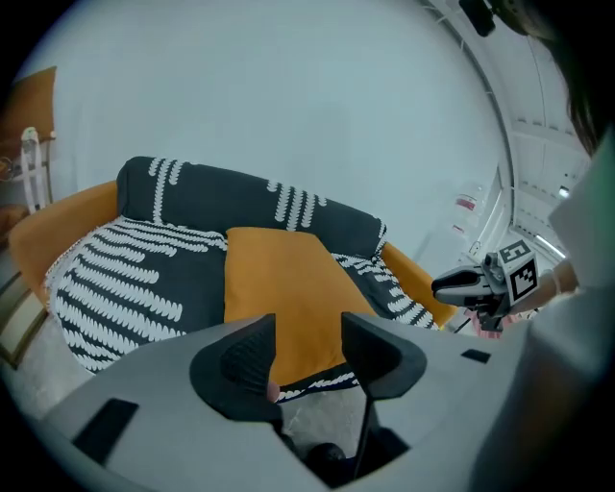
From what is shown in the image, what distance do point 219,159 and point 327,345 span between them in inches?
31.86

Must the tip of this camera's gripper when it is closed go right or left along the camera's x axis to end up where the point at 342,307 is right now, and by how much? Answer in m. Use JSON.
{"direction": "right", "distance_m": 0.073}

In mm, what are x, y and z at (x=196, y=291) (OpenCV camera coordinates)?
(-291, 126, 315)

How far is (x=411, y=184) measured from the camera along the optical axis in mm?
859

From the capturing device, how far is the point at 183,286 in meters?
0.307

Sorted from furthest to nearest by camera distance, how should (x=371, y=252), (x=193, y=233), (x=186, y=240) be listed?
1. (x=371, y=252)
2. (x=193, y=233)
3. (x=186, y=240)

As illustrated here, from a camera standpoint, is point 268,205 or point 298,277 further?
point 268,205

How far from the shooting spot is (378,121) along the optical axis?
24.42 inches

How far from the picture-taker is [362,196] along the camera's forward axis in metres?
0.827

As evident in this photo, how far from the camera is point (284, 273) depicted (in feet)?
1.203

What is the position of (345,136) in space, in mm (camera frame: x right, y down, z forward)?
(194, -552, 640)

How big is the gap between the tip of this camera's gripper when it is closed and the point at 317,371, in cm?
21.5

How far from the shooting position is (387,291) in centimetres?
61.3

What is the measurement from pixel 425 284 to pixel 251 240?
2.658ft

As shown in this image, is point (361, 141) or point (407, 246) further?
point (407, 246)

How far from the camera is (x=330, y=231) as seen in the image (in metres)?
0.773

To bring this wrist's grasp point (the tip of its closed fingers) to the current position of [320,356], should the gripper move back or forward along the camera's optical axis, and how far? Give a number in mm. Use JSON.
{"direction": "forward", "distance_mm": 113}

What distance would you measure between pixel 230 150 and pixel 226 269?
55.9 cm

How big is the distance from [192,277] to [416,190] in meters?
1.349

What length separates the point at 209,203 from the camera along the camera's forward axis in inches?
22.37

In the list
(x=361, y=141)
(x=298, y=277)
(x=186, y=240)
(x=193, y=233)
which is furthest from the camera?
(x=361, y=141)

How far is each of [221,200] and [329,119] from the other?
643 mm

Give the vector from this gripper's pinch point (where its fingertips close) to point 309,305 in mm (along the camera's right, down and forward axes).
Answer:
(-4, 79, 189)

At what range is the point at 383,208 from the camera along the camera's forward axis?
0.902m

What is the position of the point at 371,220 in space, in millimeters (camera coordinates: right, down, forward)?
(401, -146, 869)

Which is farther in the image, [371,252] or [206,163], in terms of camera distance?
[371,252]

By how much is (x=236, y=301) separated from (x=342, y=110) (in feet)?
2.961
